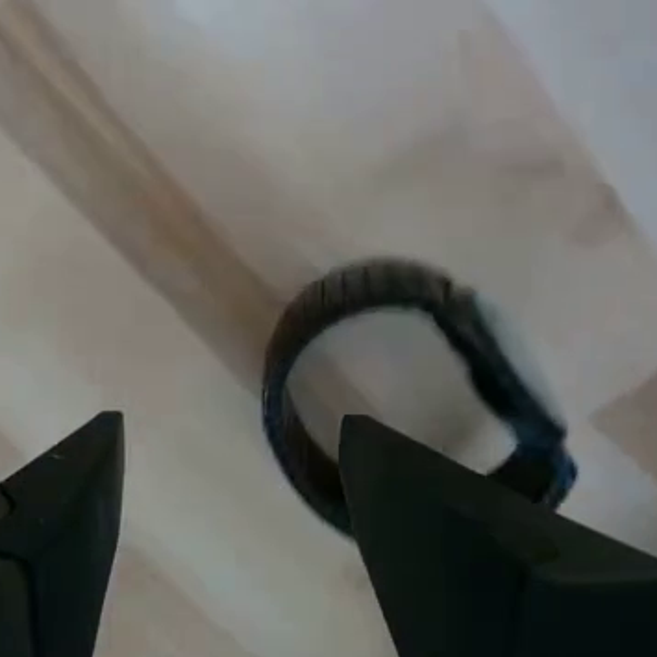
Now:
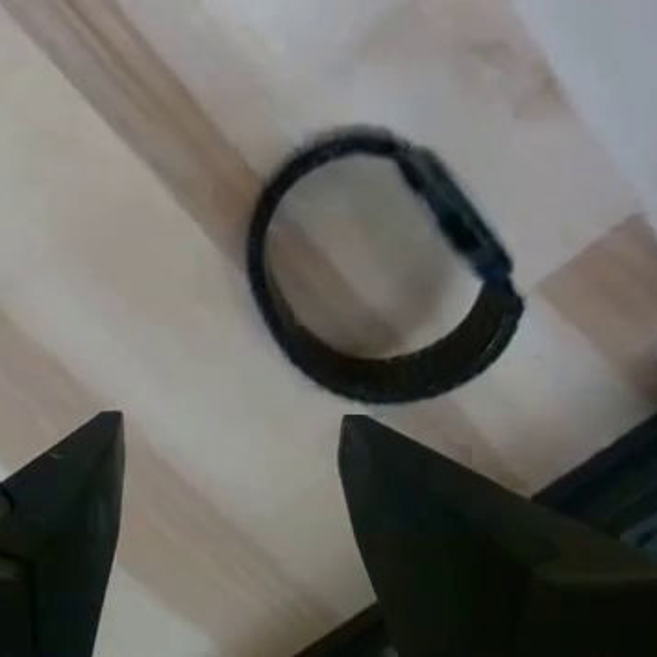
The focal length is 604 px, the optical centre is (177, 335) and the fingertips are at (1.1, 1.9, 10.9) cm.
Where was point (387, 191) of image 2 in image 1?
[422, 334]
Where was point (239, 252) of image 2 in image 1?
[255, 379]
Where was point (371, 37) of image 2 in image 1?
[405, 159]
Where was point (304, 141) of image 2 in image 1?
[330, 272]
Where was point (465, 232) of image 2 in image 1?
[501, 394]
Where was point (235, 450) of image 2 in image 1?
[242, 580]
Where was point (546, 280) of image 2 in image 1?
[601, 410]
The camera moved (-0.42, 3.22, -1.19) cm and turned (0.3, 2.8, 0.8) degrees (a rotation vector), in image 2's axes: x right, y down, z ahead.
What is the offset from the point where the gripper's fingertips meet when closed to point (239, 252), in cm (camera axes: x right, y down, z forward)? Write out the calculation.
Same point in image 1: (255, 379)
Lens distortion: small
With the camera's turn undone = (255, 379) rotated by (-0.3, -2.8, -0.8) degrees = (226, 381)
Shift in y = 381 - 252 = 129 px
Pixels from centre = 381 - 335 = 46 px
Depth = (focal length * move down - pixels from centre * move ahead) / shift = (604 * 3.22 - 46 * (-1.19)) / 129 = (1944.88 - (-54.74)) / 129 = 1999.62 / 129 = 15.5 cm
Right of the camera = (x - centre x) * depth / focal length = (239 - 177) * 15.5 / 604 = 1.6 cm
Down from the camera = (y - centre y) * depth / focal length = (252 - 335) * 15.5 / 604 = -2.1 cm
Offset = (right, down, depth) - fingertips = (1.6, -2.1, 15.5) - (1.1, 1.9, 10.9) = (0.5, -4.0, 4.6) cm
Between the fingers? no
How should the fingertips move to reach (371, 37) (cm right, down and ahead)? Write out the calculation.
Same point in image 1: (405, 159)
Lens distortion: small
With the camera's turn undone = (405, 159) rotated by (-0.3, -2.8, -0.8) degrees = (369, 162)
Shift in y = 162 - 37 = 125 px
Pixels from centre = 162 - 335 = -173 px
Depth = (focal length * move down - pixels from centre * move ahead) / shift = (604 * 3.22 - (-173) * (-1.19)) / 125 = (1944.88 - 205.87) / 125 = 1739.01 / 125 = 13.9 cm
Right of the camera = (x - centre x) * depth / focal length = (371 - 177) * 13.9 / 604 = 4.5 cm
Down from the camera = (y - centre y) * depth / focal length = (37 - 335) * 13.9 / 604 = -6.9 cm
Offset = (right, down, depth) - fingertips = (4.5, -6.9, 13.9) - (1.1, 1.9, 10.9) = (3.4, -8.8, 3.0) cm
Between the fingers? no
